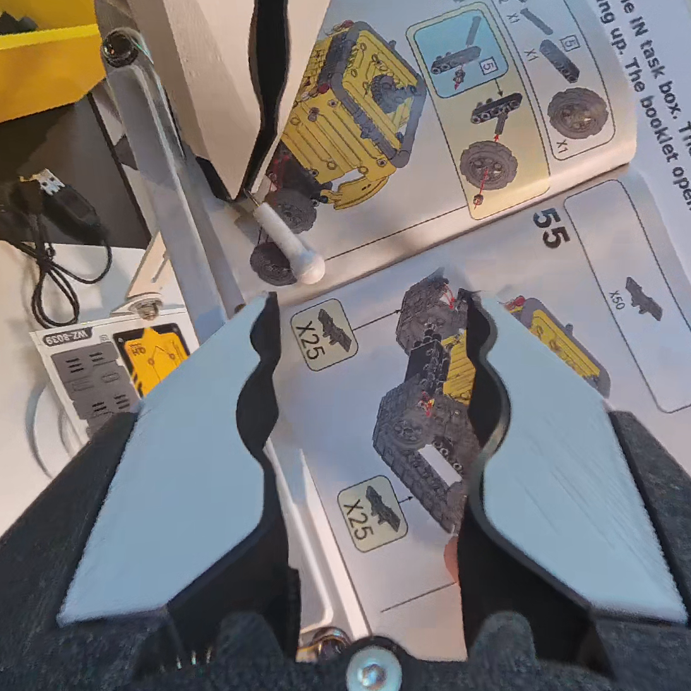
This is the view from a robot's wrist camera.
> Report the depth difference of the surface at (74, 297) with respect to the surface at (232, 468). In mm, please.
212mm.
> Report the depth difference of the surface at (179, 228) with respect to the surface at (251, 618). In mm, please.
96mm.
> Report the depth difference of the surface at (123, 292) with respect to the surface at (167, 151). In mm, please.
170mm.
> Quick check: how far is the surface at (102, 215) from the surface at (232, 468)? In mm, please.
313mm.
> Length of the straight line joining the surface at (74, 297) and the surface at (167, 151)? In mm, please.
169mm.
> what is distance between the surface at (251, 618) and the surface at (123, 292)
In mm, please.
303mm.
